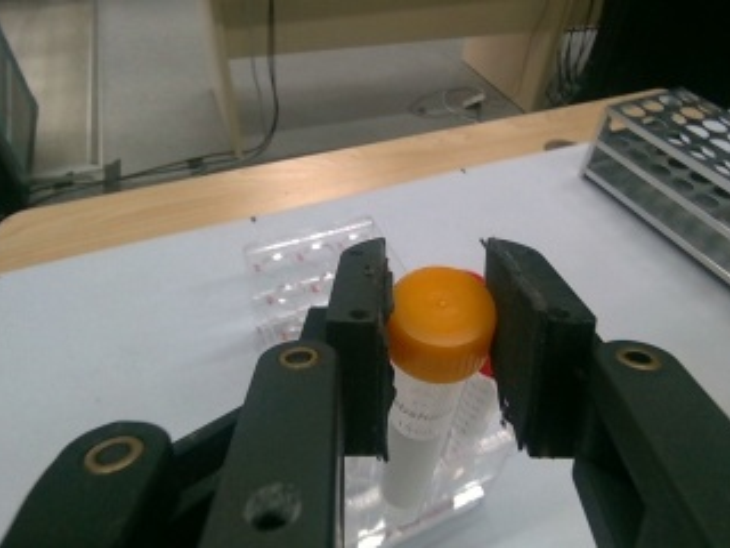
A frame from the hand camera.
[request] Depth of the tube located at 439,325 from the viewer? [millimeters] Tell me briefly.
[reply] The tube located at 439,325 sits 97 mm from the camera.
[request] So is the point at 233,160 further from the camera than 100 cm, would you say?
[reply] yep
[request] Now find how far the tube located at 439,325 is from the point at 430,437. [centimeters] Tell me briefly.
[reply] The point at 430,437 and the tube located at 439,325 are 4.2 cm apart.
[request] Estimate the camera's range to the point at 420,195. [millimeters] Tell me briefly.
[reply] The point at 420,195 appears at a camera distance of 436 mm.
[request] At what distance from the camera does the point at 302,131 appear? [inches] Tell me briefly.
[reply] From the lens, the point at 302,131 is about 71.8 in away.
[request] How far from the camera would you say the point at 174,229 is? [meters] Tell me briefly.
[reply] The camera is separated from the point at 174,229 by 0.425 m.
